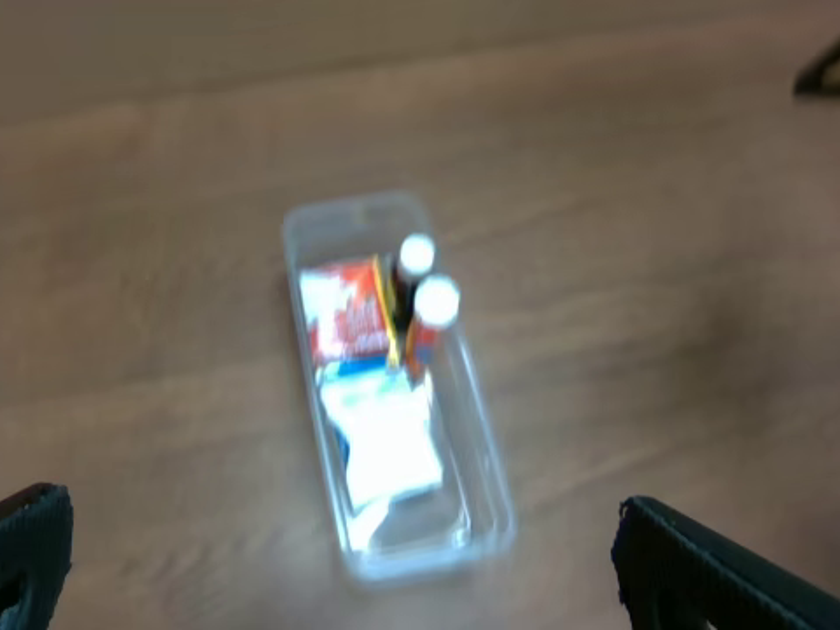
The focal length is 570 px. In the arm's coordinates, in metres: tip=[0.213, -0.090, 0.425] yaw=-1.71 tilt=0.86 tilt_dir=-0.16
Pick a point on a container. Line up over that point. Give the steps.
Container: at (422, 534)
Going straight down, the gripper lands at: (327, 552)
Error right in the picture ≈ 0.084 m
Error up in the picture ≈ 0.016 m
Picture right, in the arm's axes = (cos(yaw), sin(yaw)) = (cos(-1.71), sin(-1.71)) = (-0.139, -0.990)
Picture up, in the arm's axes = (-sin(yaw), cos(yaw)) = (0.990, -0.139)
Move = error right · picture right + error up · picture up = 0.084 · (-0.139, -0.990) + 0.016 · (0.990, -0.139) = (0.004, -0.085) m
New position = tip + move = (0.213, -0.090) + (0.004, -0.085) = (0.217, -0.175) m
Length of the move = √(0.004² + (-0.085)²) = 0.085 m
Already lined up (within 0.02 m)? 0.085 ≥ 0.02, so no
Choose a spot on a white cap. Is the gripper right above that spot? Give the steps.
White cap: at (438, 291)
Going straight down, the gripper lands at: (327, 552)
Error right in the picture ≈ 0.082 m
Error up in the picture ≈ 0.186 m
Picture right, in the arm's axes = (cos(yaw), sin(yaw)) = (cos(-1.71), sin(-1.71)) = (-0.139, -0.990)
Picture up, in the arm's axes = (-sin(yaw), cos(yaw)) = (0.990, -0.139)
Move = error right · picture right + error up · picture up = 0.082 · (-0.139, -0.990) + 0.186 · (0.990, -0.139) = (0.173, -0.107) m
New position = tip + move = (0.213, -0.090) + (0.173, -0.107) = (0.386, -0.197) m
Length of the move = √(0.173² + (-0.107)²) = 0.203 m
Lined up (within 0.02 m)? 0.203 ≥ 0.02, so no
